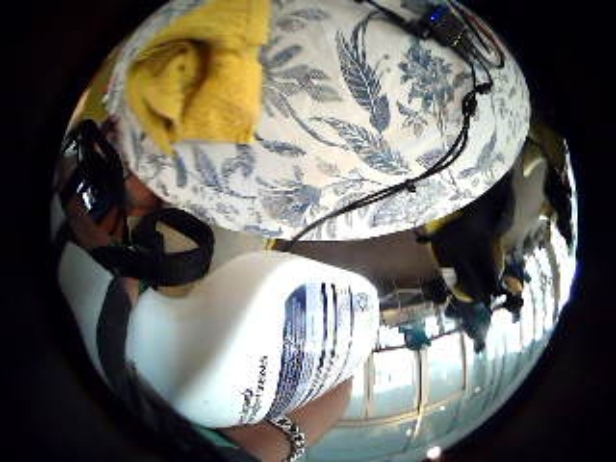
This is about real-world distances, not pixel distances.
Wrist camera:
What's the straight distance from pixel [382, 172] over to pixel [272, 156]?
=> 4.9 inches.
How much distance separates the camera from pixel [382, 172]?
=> 5.9 inches.
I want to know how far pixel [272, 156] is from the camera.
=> 5.9 inches.
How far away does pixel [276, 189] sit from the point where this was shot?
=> 7.1 inches.
